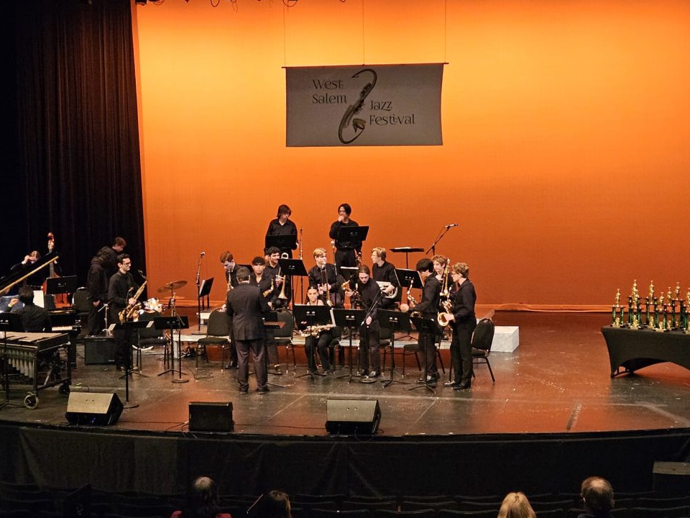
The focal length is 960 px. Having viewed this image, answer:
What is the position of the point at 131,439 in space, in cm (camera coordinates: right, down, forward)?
(-207, 175, 933)

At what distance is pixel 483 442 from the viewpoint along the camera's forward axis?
880cm

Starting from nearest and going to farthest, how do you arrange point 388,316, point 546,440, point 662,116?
point 546,440 → point 388,316 → point 662,116

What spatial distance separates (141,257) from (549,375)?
8.17 metres

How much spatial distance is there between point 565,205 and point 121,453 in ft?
29.3

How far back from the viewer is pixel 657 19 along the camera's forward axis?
14946 mm

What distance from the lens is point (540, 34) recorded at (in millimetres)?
15398

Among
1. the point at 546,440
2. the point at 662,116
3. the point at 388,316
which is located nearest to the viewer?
the point at 546,440

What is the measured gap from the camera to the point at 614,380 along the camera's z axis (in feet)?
36.0

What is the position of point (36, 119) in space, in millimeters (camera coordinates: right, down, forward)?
(-5392, -2442, 16748)

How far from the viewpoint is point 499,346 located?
12821mm

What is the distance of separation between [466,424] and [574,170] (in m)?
7.34

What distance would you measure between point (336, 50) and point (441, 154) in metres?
2.47

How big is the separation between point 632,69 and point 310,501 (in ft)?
32.9

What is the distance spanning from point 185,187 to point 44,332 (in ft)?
18.4

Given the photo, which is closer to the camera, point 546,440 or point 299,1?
point 546,440

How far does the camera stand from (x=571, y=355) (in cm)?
1240

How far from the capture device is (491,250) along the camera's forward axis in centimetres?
1592

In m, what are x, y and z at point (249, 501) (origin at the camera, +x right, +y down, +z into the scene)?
(-0.82, 2.07, 8.27)

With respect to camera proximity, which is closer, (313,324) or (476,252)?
(313,324)

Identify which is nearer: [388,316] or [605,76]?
[388,316]

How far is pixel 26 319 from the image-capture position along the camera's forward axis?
1143 centimetres

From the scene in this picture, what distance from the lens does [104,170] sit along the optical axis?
16687 mm
